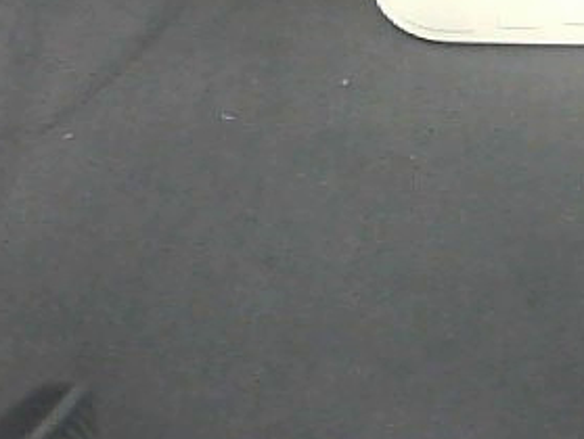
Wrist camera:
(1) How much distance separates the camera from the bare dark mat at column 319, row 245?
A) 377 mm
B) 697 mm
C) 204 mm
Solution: A
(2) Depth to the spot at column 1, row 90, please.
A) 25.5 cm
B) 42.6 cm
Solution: B
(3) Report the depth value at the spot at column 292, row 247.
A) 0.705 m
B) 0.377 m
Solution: B
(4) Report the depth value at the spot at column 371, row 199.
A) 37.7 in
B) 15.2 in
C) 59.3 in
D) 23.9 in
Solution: B
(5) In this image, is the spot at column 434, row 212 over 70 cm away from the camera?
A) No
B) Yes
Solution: A
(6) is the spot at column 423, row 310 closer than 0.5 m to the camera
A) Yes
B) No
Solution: A
